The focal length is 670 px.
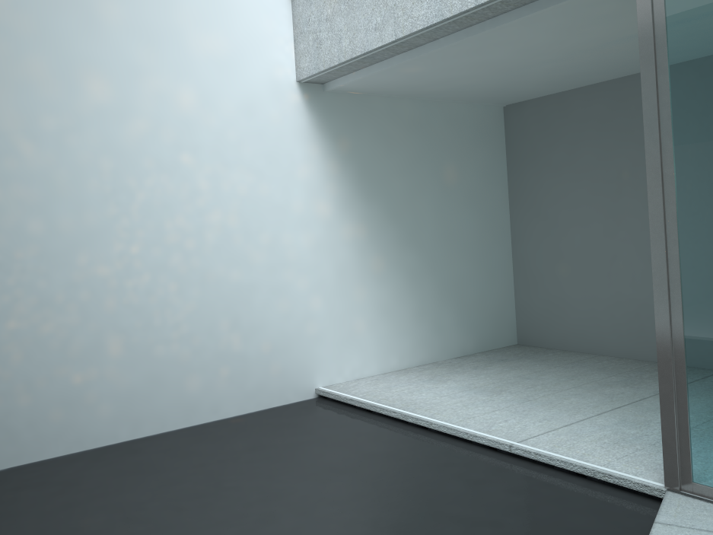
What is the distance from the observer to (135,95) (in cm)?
381

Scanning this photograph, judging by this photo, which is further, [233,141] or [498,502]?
[233,141]

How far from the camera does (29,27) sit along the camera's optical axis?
3481mm

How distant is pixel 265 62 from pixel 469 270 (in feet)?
7.48

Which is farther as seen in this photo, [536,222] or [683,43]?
[536,222]

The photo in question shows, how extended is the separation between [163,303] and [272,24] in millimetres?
1919

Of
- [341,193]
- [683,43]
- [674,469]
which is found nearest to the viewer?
[683,43]

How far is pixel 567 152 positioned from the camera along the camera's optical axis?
5126 mm

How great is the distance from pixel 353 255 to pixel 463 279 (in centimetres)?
108

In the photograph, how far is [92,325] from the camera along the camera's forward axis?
3697mm

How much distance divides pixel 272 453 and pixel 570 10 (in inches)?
102

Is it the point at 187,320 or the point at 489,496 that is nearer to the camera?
the point at 489,496

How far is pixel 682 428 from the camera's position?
2.50m

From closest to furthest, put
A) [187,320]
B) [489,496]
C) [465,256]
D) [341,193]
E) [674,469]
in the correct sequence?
[674,469] → [489,496] → [187,320] → [341,193] → [465,256]

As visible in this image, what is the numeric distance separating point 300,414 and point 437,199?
2.00m

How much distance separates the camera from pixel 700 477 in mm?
2469

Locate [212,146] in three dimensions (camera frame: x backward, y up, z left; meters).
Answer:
(-4.09, 0.74, 0.88)

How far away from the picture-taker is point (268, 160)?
4.31 m

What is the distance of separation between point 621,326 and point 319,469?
275 centimetres

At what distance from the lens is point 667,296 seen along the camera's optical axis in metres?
2.49

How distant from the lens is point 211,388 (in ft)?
13.5

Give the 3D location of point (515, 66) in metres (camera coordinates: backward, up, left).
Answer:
(-4.18, 1.26, -1.00)

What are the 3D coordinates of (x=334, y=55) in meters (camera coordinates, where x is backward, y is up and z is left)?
(-4.05, 1.29, 0.13)
